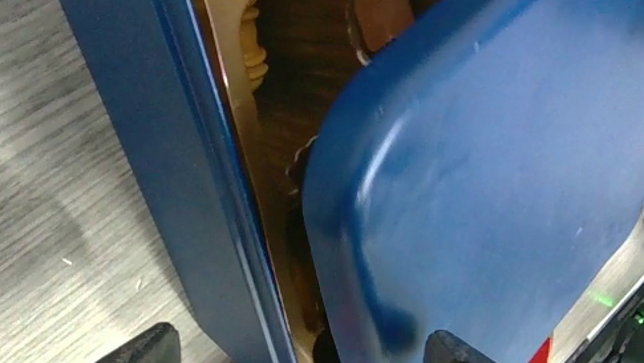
Operator: Does the blue lid sit on the left-hand side of the gripper in this picture?
A: No
B: Yes
Robot: A: No
Operator: How far is the blue lid beyond where the jaws currently end, along the gripper axis?
A: 1.2cm
B: 0.3cm
C: 0.5cm
D: 2.5cm
Robot: D: 2.5cm
